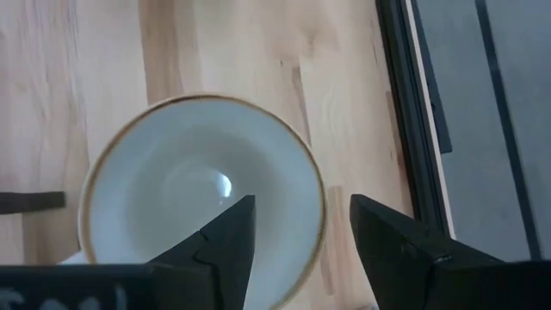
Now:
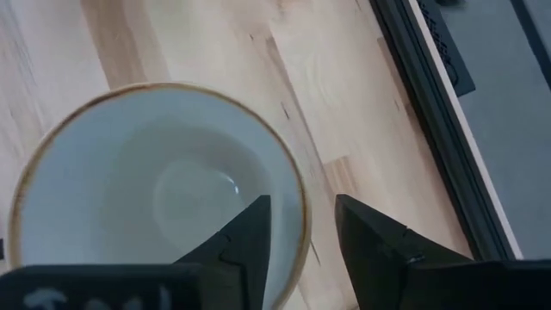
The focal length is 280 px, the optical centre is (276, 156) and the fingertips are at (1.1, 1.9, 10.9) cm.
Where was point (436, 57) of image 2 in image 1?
[430, 114]
